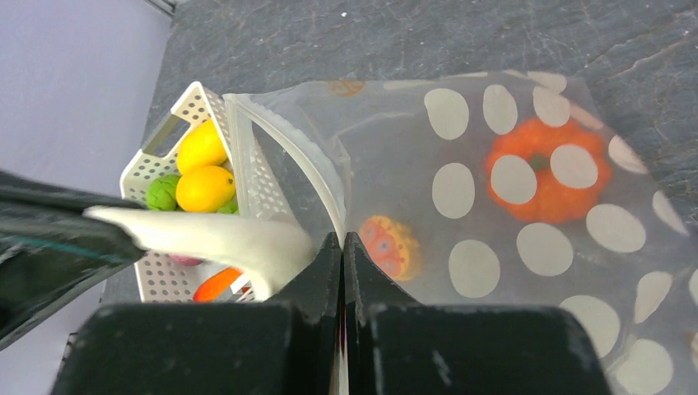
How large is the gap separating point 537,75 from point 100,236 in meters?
0.34

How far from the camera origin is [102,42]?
0.70m

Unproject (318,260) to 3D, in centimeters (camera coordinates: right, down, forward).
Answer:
(-0.9, 1.9, 10.9)

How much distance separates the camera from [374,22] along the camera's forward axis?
17.21 inches

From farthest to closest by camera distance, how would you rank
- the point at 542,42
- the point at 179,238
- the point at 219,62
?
the point at 219,62 > the point at 542,42 > the point at 179,238

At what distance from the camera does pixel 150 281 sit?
453 millimetres

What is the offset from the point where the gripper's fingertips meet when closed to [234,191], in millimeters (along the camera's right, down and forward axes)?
(-153, -27, 342)

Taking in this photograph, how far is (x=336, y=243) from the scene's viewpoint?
12.8 centimetres

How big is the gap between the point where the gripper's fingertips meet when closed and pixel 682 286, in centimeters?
24.0

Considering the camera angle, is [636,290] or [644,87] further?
[644,87]

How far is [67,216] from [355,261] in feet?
0.30

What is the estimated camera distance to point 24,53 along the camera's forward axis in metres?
0.61

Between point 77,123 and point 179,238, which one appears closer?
point 179,238

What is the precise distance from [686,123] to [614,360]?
17.7cm

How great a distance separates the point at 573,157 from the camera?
0.882 ft

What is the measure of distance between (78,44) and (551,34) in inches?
31.31

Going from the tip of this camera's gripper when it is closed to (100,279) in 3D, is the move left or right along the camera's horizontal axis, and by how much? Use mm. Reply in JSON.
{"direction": "left", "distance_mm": 82}

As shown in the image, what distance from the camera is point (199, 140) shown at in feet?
1.60

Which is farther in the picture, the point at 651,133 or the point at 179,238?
the point at 651,133

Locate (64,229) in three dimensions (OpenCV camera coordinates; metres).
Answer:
(-0.086, 0.009, 0.108)

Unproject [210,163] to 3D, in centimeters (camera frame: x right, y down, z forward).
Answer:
(-19.1, -4.9, 49.5)

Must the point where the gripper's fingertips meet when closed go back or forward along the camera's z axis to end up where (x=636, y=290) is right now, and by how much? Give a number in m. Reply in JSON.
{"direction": "forward", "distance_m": 0.091}

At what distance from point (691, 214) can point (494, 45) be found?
0.697 ft

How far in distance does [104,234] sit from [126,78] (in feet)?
2.60

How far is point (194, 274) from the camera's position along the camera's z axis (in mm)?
508

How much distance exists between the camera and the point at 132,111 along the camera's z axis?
2.493ft

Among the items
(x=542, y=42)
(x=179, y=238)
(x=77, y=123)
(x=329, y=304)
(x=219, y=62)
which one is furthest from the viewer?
(x=77, y=123)
